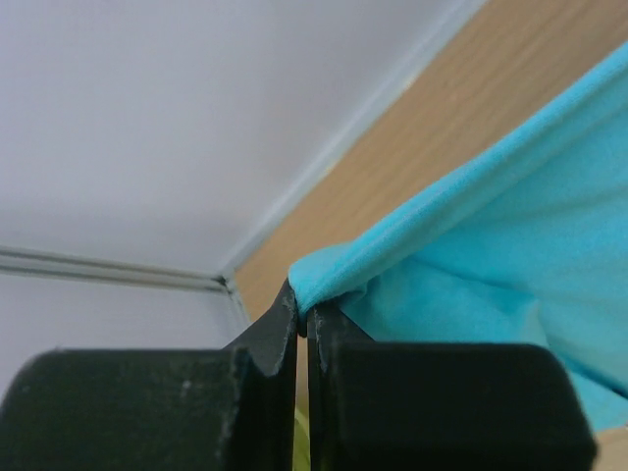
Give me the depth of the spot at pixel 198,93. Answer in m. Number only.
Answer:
0.494
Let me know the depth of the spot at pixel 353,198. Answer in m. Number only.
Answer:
0.611
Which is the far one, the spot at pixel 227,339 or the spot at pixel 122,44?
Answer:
spot at pixel 227,339
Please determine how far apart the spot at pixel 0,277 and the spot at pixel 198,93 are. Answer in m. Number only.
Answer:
0.380
